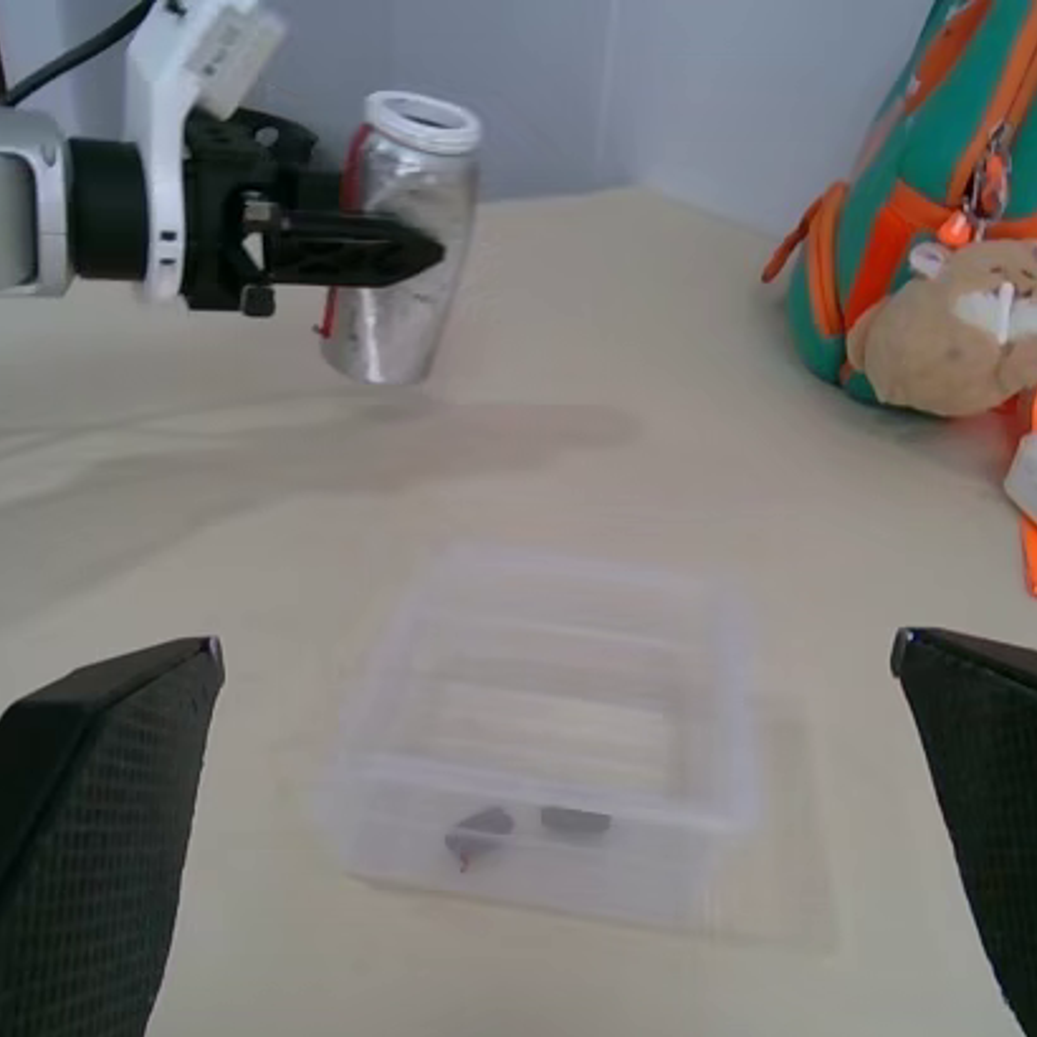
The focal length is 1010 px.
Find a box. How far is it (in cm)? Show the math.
Pixel: (547, 747)
Endpoints: (358, 699), (754, 765)
Size in the image = √((754 - 358)² + (765 - 699)²) = 401 px
Actual size ≈ 11.2 cm
Depth = focal length · actual size / size in the image = 1010 · 11.2 / 401 = 28.2 cm
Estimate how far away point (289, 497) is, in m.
0.41
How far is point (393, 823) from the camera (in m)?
0.26
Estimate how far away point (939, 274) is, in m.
0.46
